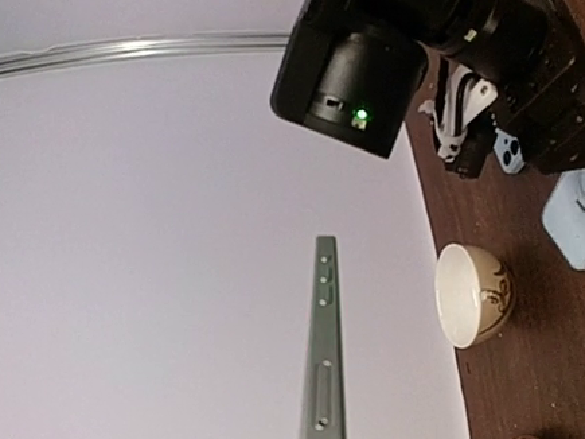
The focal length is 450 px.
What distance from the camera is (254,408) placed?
23.67 inches

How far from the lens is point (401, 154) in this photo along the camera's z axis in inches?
31.41

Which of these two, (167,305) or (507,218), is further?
(167,305)

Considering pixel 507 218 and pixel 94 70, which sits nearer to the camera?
pixel 507 218

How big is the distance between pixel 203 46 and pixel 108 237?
0.440 meters

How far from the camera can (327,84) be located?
0.686ft

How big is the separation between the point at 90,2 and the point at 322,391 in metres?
0.907

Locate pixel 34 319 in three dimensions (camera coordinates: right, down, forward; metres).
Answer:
(-0.418, 0.154, 0.638)

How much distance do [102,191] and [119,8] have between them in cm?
36.7

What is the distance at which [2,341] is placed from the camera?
618 millimetres

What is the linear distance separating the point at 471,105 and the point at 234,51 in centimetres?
72.2

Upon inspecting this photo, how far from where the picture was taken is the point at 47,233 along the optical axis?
0.704 m

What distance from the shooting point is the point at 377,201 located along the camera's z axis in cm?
75.2

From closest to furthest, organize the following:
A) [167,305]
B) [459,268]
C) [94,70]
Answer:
[459,268] → [167,305] → [94,70]

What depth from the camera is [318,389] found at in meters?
0.080

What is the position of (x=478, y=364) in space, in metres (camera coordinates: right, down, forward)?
(0.247, 0.191, 0.546)

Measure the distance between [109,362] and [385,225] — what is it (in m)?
0.487

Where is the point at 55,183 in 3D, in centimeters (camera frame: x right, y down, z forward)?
(-42.8, -6.9, 74.5)

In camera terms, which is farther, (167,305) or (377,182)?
(377,182)

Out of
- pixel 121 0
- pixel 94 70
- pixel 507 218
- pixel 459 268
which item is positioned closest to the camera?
pixel 507 218

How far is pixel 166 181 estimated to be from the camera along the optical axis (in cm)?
75.6

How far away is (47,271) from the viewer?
675 mm

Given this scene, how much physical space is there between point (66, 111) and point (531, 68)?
0.848 m
